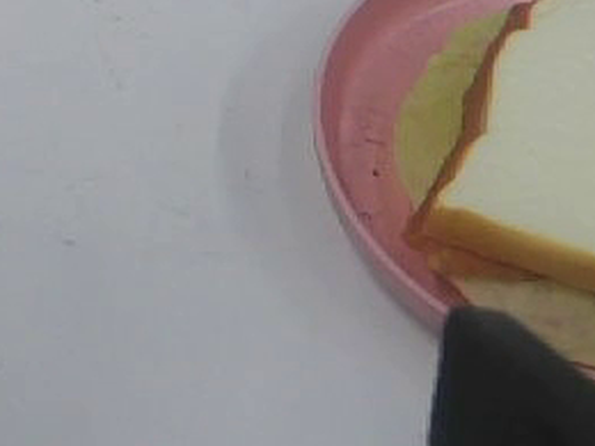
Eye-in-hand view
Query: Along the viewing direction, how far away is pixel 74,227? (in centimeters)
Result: 43.3
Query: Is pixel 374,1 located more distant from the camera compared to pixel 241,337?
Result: yep
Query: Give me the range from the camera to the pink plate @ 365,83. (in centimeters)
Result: 47.3
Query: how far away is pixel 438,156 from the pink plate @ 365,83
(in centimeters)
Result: 5.3
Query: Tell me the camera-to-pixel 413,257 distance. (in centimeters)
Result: 42.3
